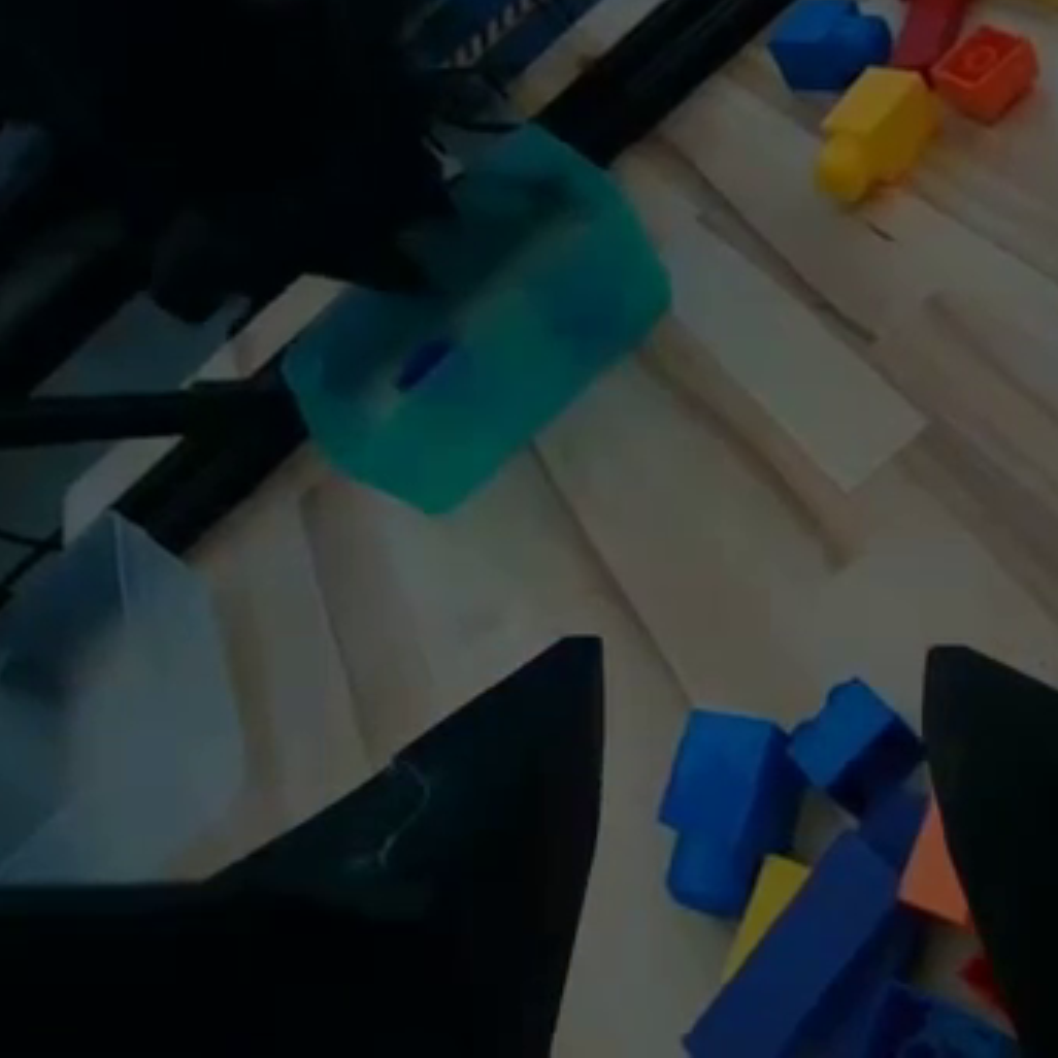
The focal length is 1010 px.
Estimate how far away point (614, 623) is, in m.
0.41
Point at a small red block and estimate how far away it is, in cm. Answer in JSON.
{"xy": [935, 10], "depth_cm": 48.1}
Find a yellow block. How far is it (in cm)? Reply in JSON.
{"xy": [784, 873], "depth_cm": 29.9}
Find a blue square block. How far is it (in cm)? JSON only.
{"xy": [728, 805], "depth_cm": 30.4}
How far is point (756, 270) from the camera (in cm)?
47.2
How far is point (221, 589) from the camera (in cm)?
57.0
